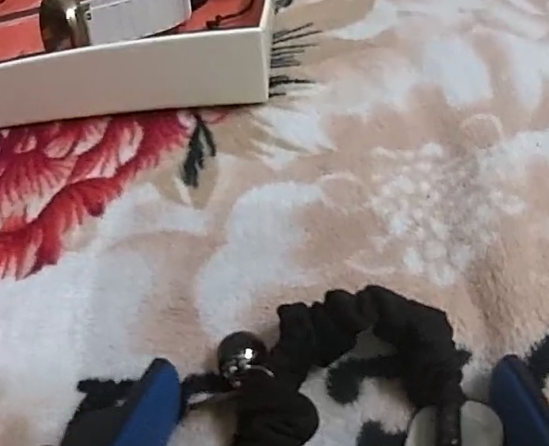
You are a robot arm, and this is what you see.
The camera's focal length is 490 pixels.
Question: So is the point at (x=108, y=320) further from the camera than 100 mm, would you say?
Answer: Yes.

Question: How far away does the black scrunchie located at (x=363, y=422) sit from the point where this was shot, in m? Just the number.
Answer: 0.109

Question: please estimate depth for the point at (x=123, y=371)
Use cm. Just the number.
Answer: 12.5

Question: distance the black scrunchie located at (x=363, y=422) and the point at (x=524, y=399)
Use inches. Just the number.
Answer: 1.5

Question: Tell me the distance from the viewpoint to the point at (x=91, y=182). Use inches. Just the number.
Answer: 7.0

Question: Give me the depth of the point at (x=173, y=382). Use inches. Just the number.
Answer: 4.3

